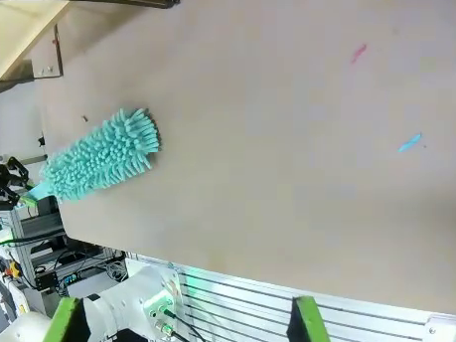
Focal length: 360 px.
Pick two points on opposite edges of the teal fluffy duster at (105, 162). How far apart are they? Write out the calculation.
Actual size ≈ 10.9 cm
Edges: (87, 136), (118, 182)
Apparent size = √((118 - 87)² + (182 - 136)²) = 55 px
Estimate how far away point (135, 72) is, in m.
0.578
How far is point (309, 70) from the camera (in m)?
0.359
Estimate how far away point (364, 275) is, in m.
0.373
